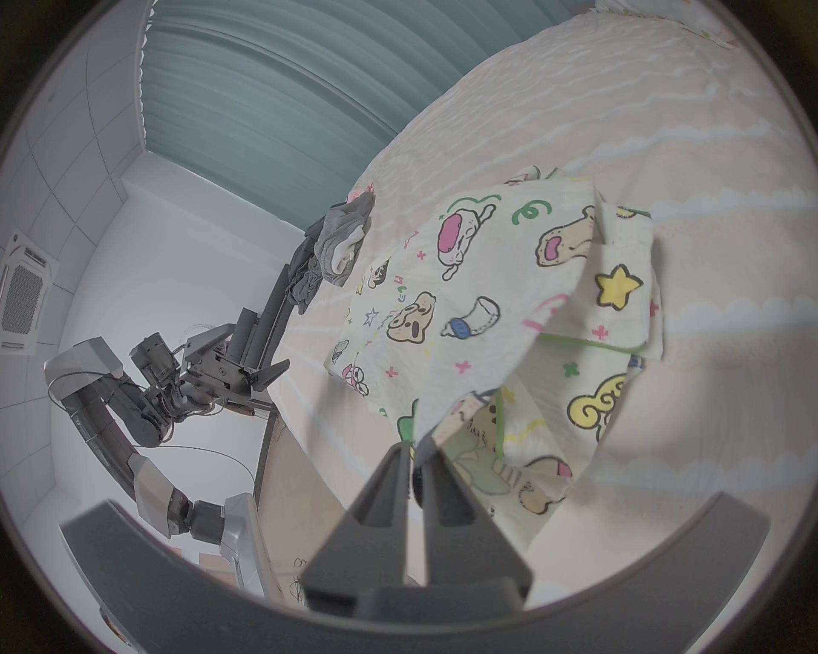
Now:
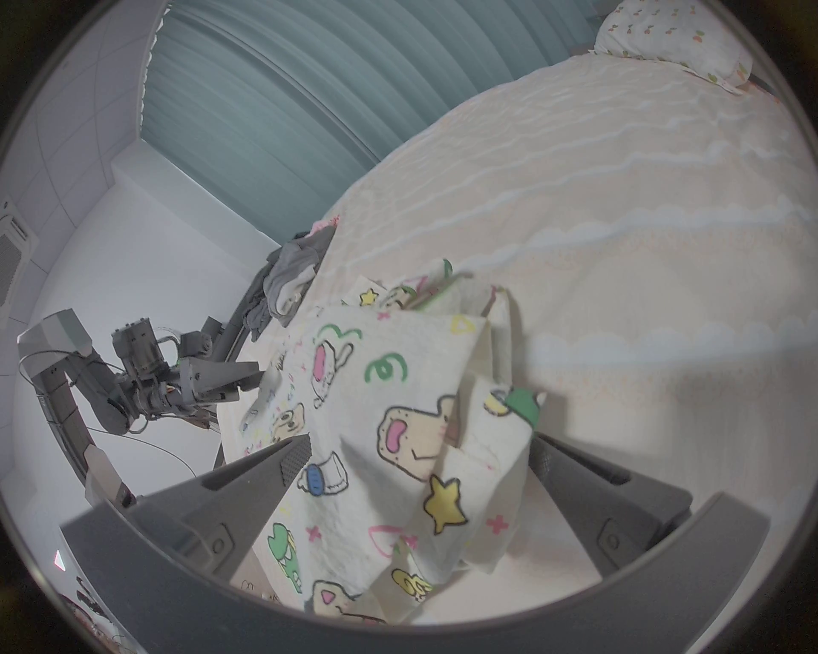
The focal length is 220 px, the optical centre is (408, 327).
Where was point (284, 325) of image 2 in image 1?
[340, 283]
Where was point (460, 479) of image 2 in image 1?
[622, 263]
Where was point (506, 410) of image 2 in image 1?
[633, 213]
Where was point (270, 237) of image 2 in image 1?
[293, 224]
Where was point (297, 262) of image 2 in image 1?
[345, 225]
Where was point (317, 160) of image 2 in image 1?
[333, 140]
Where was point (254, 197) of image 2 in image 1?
[273, 187]
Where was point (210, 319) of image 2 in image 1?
[245, 311]
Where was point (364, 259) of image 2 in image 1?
[427, 201]
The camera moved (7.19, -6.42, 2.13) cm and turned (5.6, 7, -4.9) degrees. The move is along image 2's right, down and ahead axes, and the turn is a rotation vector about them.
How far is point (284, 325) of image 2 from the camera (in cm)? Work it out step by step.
Same point in image 1: (340, 283)
Lens distortion: too large to triangulate
Depth by eye ≈ 47.0 cm
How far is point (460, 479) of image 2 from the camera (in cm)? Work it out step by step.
Same point in image 1: (622, 263)
Lens distortion: too large to triangulate
Depth by eye ≈ 6.3 cm
